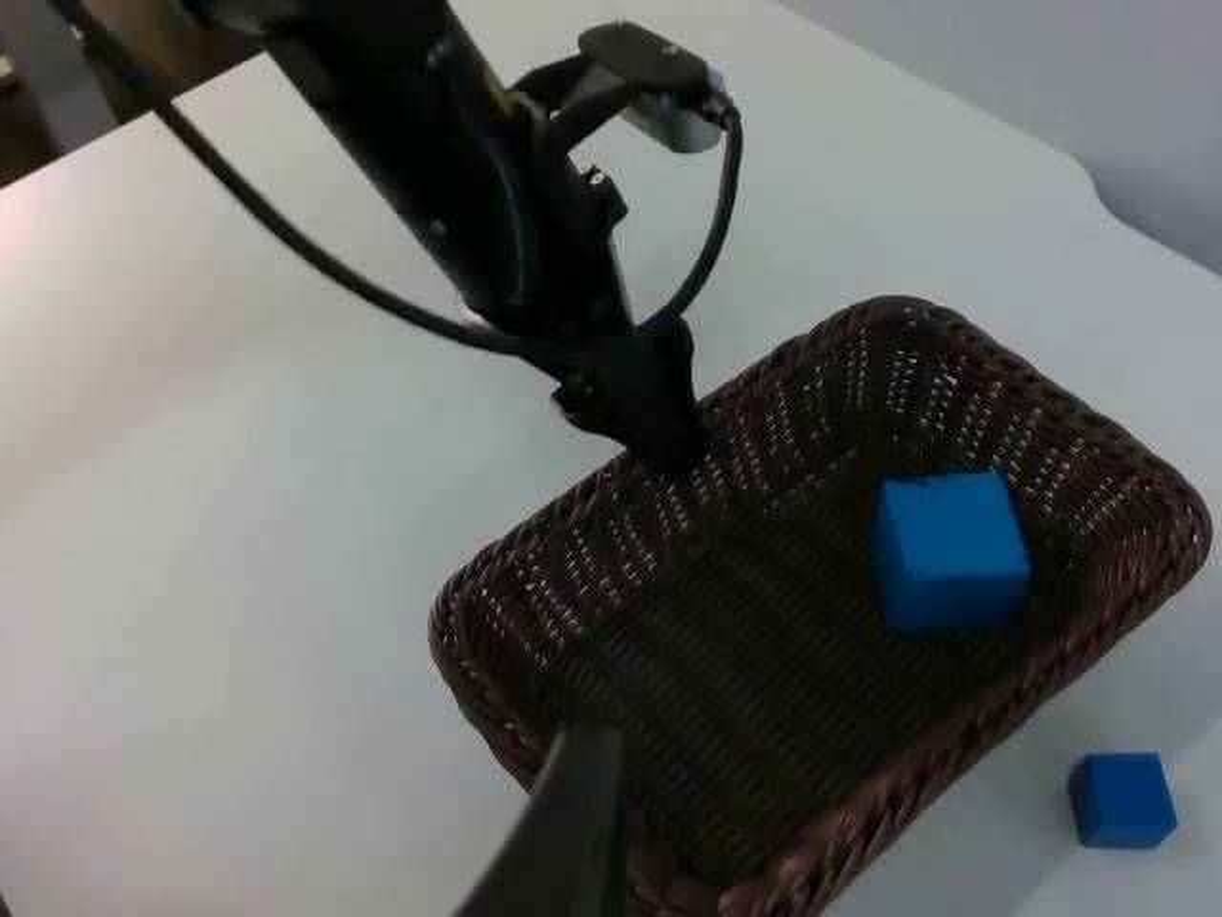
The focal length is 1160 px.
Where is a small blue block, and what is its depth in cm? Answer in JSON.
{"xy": [1117, 791], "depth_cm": 45.7}
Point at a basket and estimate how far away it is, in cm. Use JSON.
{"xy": [697, 616], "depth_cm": 53.2}
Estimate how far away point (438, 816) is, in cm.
49.7
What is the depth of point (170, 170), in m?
0.767
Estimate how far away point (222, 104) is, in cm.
80.4
